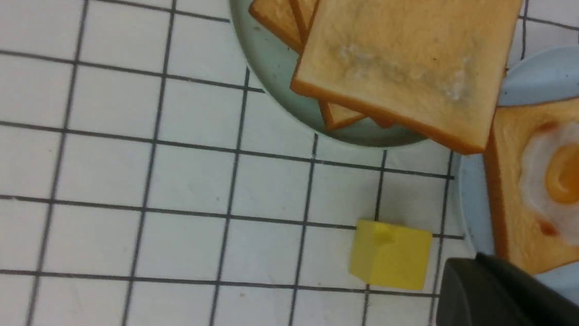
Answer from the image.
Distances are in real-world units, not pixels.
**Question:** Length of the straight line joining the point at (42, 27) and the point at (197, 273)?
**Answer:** Around 16.4 centimeters, point to point.

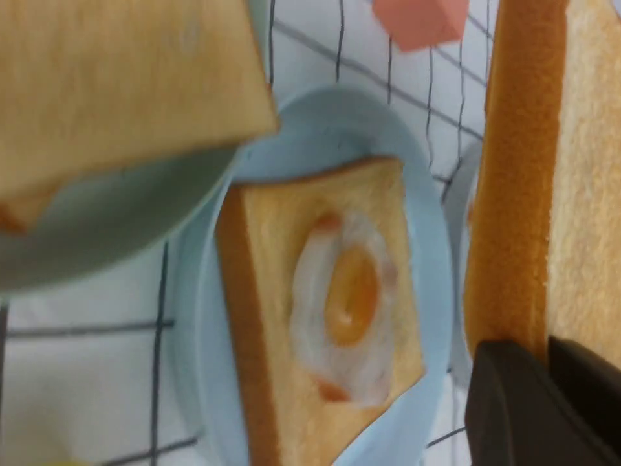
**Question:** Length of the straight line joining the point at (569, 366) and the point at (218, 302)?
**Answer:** Around 12.1 centimeters, point to point.

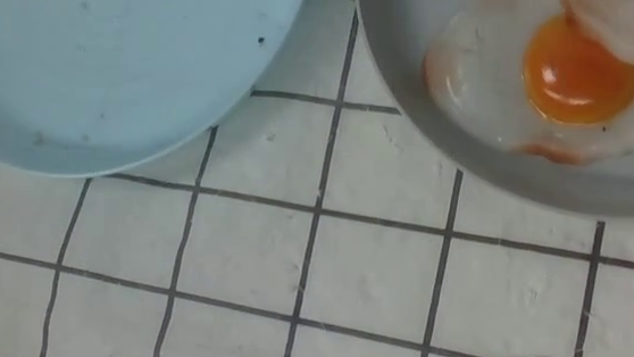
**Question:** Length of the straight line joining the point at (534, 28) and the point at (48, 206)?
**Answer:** Around 20.1 centimeters, point to point.

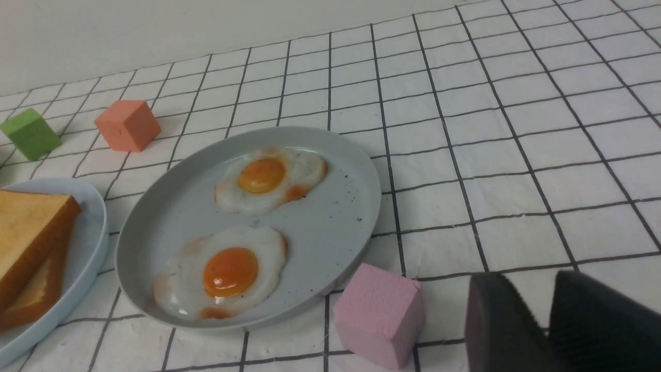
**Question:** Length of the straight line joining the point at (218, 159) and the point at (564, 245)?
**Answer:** Around 27.0 centimeters, point to point.

